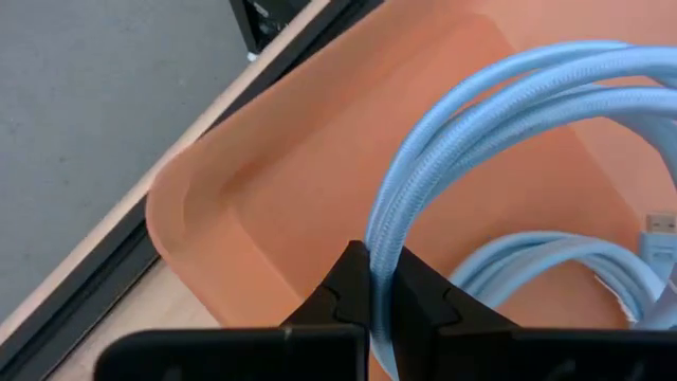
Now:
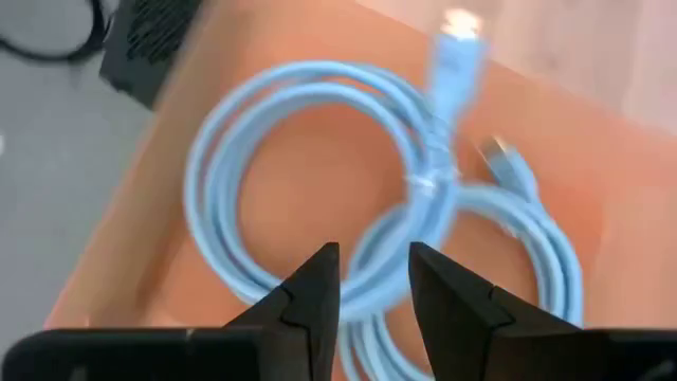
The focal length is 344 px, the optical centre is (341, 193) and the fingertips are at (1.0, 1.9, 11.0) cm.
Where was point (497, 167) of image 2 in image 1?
[655, 243]
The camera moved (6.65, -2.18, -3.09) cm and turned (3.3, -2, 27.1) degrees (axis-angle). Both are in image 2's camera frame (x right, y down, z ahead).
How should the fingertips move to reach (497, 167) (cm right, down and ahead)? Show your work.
Same point in image 1: (655, 243)
Lens distortion: small
Without the rotation = (655, 243) rotated by (-3.3, 2, -27.1) degrees = (669, 108)
Parallax in x = 669 - 497 = 172 px
Pixels from centre = 669 - 341 = 328 px
Depth = (focal length · move right - pixels from centre · move ahead) / parallax = (344 · 6.65 - 328 · (-3.09)) / 172 = (2287.6 - (-1013.52)) / 172 = 3301.12 / 172 = 19.2 cm
Right of the camera = (x - centre x) · depth / focal length = (497 - 341) · 19.2 / 344 = 8.7 cm
Down from the camera = (y - centre y) · depth / focal length = (167 - 193) · 19.2 / 344 = -1.5 cm
Offset = (right, down, depth) - fingertips = (8.7, -1.5, 19.2) - (1.0, 1.9, 11.0) = (7.7, -3.4, 8.2) cm
Between the fingers? no
